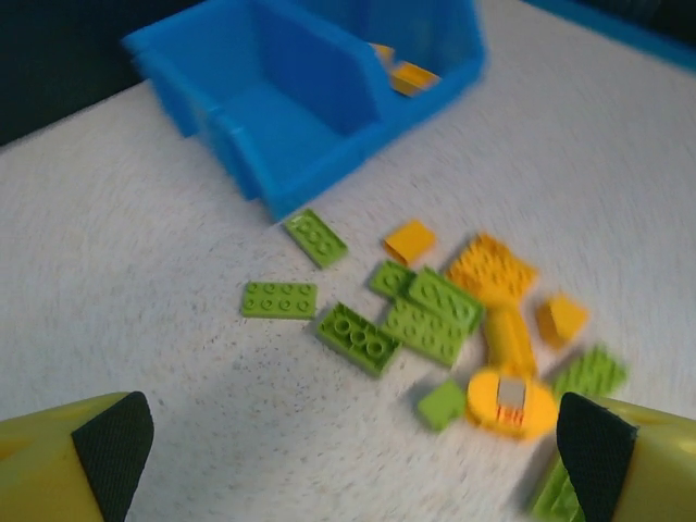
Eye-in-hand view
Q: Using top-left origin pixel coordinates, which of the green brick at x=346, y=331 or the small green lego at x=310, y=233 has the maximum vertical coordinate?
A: The green brick
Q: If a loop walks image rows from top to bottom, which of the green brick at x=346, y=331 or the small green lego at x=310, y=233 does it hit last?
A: The green brick
